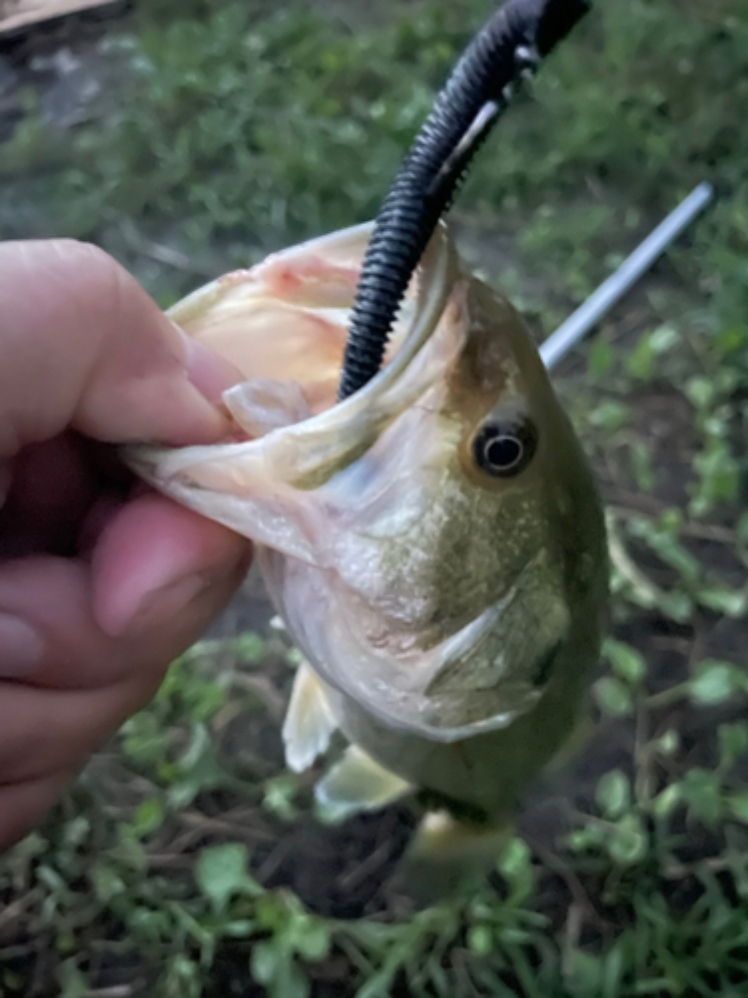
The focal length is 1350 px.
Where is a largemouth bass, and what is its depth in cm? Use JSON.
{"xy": [405, 531], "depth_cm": 24.6}
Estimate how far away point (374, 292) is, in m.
0.222
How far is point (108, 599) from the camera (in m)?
0.245
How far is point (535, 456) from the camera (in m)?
0.257
